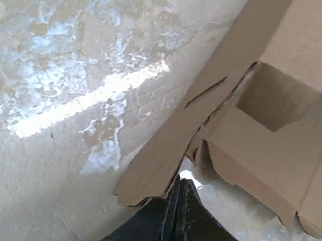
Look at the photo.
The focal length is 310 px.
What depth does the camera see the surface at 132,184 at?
15.6 centimetres, roughly.
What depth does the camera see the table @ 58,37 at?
16.9 centimetres, roughly.
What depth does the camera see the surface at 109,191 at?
16.3 centimetres, roughly.
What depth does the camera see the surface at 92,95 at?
16.9 centimetres, roughly.
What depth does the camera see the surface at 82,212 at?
15.8 centimetres, roughly.
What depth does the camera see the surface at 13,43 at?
16.2 centimetres, roughly.
